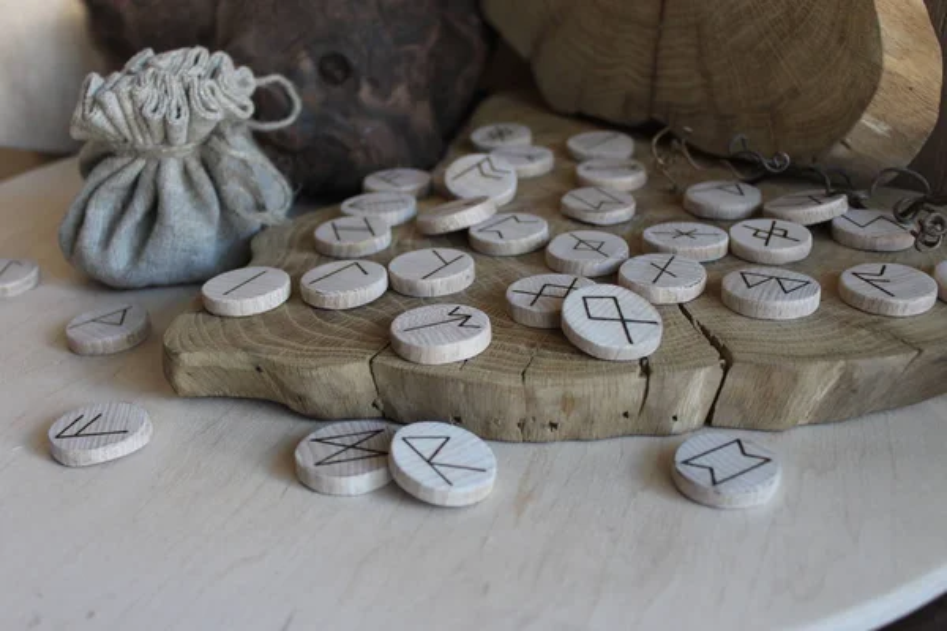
### To grasp the linen drawstring pouch near (171, 171), what opening width is needed? Use a full sentence.
Side to side, the width of the linen drawstring pouch near (171, 171) is about 8.4 centimeters.

### Which would the camera see as farther away: the pale wooden disc near (725, 470) or the gathered fabric top of pouch near (164, 100)? Use a full sentence.
Measured from the camera, the farther of the pale wooden disc near (725, 470) and the gathered fabric top of pouch near (164, 100) is the gathered fabric top of pouch.

### What is the longest measurement of the gathered fabric top of pouch near (164, 100)? Use a full sentence.
Based on the photo, the length of the gathered fabric top of pouch near (164, 100) is estimated at 6.7 centimeters.

